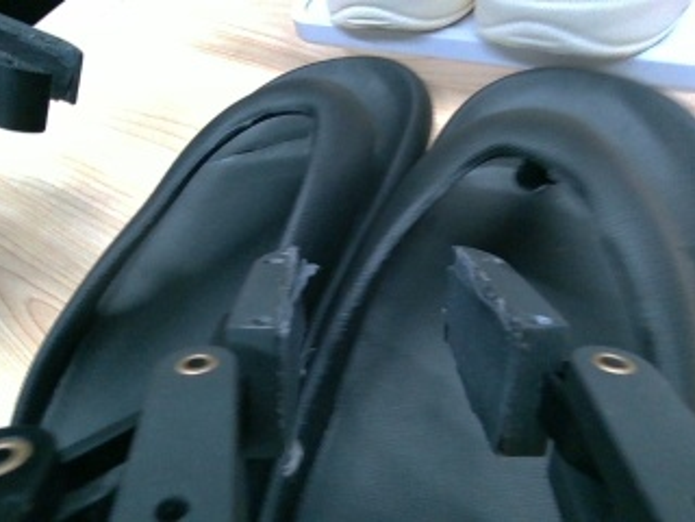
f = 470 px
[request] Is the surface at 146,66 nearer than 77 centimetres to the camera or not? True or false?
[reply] true
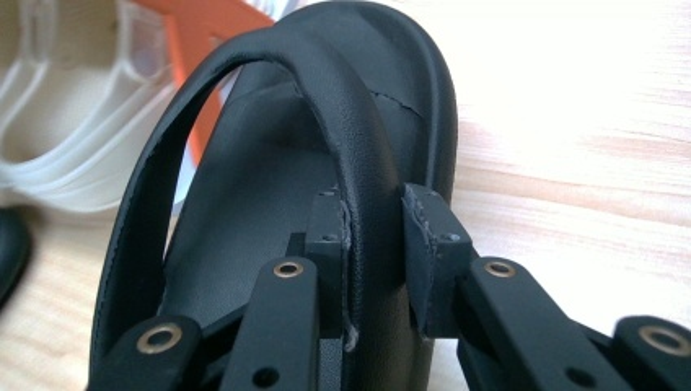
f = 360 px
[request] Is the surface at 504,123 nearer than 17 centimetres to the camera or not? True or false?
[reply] false
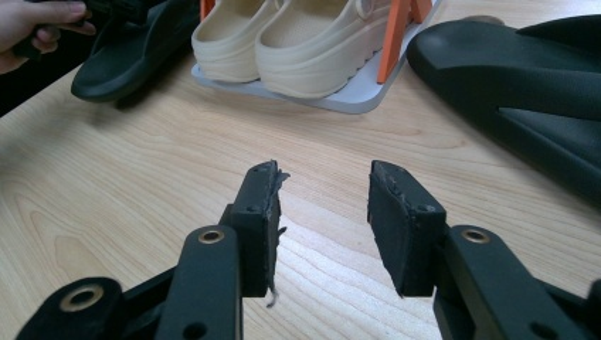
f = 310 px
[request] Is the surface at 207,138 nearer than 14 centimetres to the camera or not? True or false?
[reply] false
